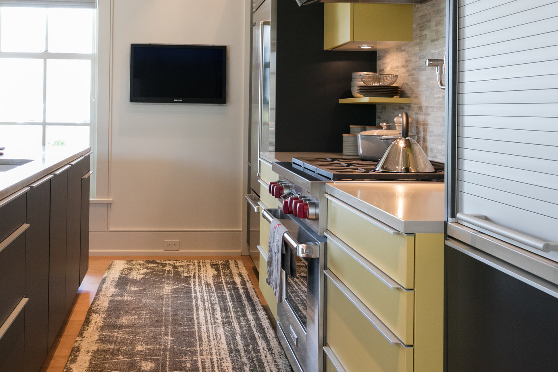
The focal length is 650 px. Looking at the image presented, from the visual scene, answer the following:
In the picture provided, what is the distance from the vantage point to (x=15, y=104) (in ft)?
16.0

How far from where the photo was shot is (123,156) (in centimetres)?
495

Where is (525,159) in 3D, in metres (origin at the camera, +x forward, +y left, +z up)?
(1.12, -0.40, 0.04)

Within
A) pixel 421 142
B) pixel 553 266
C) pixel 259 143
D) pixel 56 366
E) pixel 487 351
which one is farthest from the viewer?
pixel 259 143

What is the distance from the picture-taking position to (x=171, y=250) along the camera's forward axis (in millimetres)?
5066

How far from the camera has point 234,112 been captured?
16.6 feet

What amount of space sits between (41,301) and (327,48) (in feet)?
7.38

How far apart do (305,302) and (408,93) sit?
5.17 feet

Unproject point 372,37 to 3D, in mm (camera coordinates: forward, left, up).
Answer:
(3315, -461, 745)

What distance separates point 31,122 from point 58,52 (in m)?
0.58

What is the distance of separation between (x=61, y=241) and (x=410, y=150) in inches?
61.2

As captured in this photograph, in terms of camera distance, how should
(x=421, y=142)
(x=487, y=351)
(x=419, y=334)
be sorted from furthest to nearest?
1. (x=421, y=142)
2. (x=419, y=334)
3. (x=487, y=351)

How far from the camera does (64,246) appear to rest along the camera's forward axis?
2.95 meters

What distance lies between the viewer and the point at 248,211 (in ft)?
16.1

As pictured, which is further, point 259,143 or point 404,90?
point 259,143

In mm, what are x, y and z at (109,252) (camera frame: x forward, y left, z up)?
(4990, 1338, -520)

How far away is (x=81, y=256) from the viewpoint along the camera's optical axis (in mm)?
3605

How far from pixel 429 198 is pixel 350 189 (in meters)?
0.29

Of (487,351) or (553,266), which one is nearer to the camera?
(553,266)

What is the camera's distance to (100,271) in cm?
442

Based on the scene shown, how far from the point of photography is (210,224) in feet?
16.8

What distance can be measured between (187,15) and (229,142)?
103 centimetres

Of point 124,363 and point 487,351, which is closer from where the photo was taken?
point 487,351
